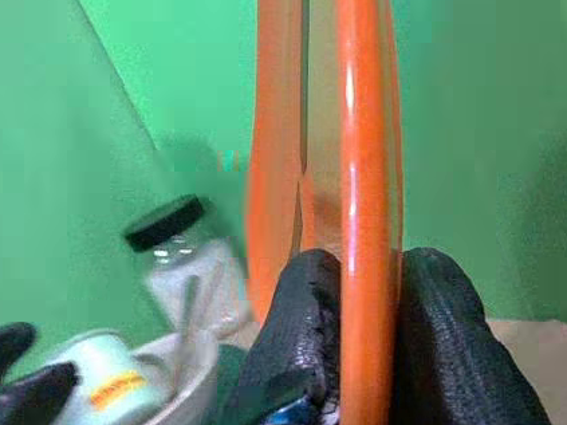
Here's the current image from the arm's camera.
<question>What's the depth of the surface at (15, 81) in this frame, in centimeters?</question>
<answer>66.9 centimeters, roughly.</answer>
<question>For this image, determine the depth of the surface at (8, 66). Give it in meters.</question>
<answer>Somewhere near 0.668 meters.</answer>
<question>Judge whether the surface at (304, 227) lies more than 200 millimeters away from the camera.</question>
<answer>No.</answer>
